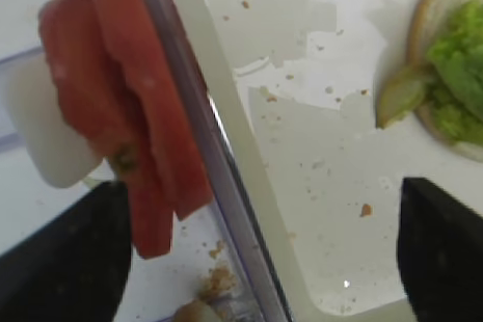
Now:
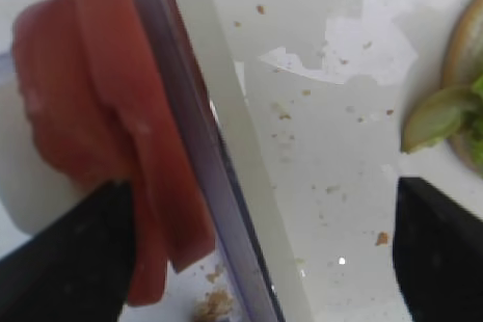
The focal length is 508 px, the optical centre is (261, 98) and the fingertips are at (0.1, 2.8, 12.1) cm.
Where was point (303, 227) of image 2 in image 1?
[294, 203]
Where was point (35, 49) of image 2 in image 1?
[58, 28]
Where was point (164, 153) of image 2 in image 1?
[166, 106]
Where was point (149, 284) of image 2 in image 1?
[156, 235]
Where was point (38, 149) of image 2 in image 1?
[62, 110]
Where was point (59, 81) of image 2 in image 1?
[78, 52]
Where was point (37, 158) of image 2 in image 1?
[60, 120]
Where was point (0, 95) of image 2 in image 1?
[29, 68]
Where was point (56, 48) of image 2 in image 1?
[75, 27]
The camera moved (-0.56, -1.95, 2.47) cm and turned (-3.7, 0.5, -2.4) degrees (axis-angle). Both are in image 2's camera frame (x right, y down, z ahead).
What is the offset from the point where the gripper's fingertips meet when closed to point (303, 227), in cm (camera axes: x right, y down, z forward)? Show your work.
Same point in image 1: (294, 203)
Lens distortion: small
Without the rotation = (294, 203) rotated by (3.7, -0.5, 2.4) degrees = (286, 170)
Shift in y = 170 - 227 = -57 px
Pixels from centre = 170 - 98 = 72 px
Depth = (focal length * move down - pixels from centre * move ahead) / shift = (508 * (-1.95) - 72 * 2.47) / (-57) = (-990.6 - 177.84) / (-57) = -1168.44 / (-57) = 20.5 cm
Right of the camera = (x - centre x) * depth / focal length = (303 - 261) * 20.5 / 508 = 1.7 cm
Down from the camera = (y - centre y) * depth / focal length = (227 - 98) * 20.5 / 508 = 5.2 cm
From the fingertips = (right, down, depth) - fingertips = (1.7, 5.2, 20.5) - (0.1, 2.8, 12.1) = (1.6, 2.4, 8.4) cm
Between the fingers? no
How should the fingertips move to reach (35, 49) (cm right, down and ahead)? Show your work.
Same point in image 1: (58, 28)
Lens distortion: small
Without the rotation = (58, 28) rotated by (3.7, -0.5, 2.4) degrees = (54, -15)
Shift in y = -15 - 49 = -64 px
Pixels from centre = -15 - 98 = -113 px
Depth = (focal length * move down - pixels from centre * move ahead) / shift = (508 * (-1.95) - (-113) * 2.47) / (-64) = (-990.6 - (-279.11)) / (-64) = -711.49 / (-64) = 11.1 cm
Right of the camera = (x - centre x) * depth / focal length = (35 - 261) * 11.1 / 508 = -4.9 cm
Down from the camera = (y - centre y) * depth / focal length = (49 - 98) * 11.1 / 508 = -1.1 cm
From the fingertips = (right, down, depth) - fingertips = (-4.9, -1.1, 11.1) - (0.1, 2.8, 12.1) = (-5.0, -3.9, -1.0) cm
Between the fingers? no
